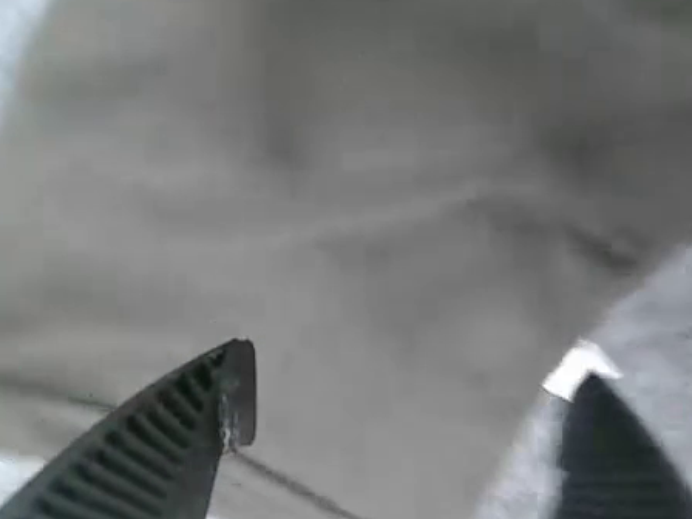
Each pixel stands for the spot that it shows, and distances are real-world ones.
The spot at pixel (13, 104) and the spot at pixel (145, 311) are 6.6 cm apart.
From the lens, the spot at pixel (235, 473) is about 21.3 cm away.
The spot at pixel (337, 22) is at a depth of 16.9 cm.
